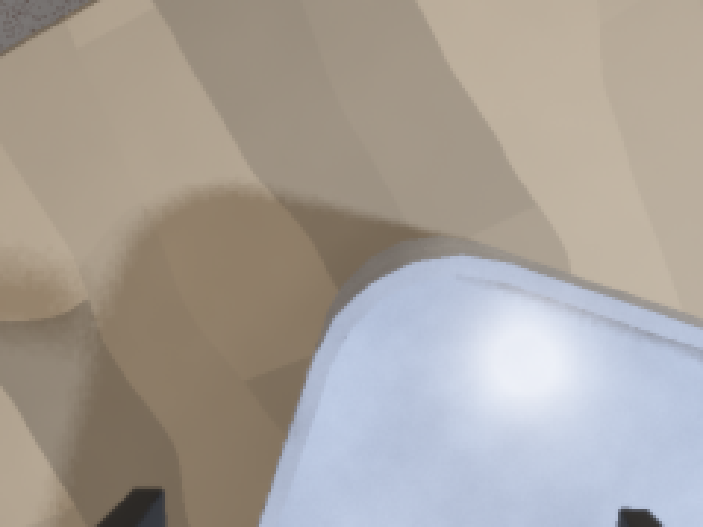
The bin at column 598, row 419 is at a depth of 24 centimeters.
The point at column 189, row 322 is at a depth of 24 centimeters.
Looking through the camera, the point at column 113, row 266 is about 24 centimeters away.
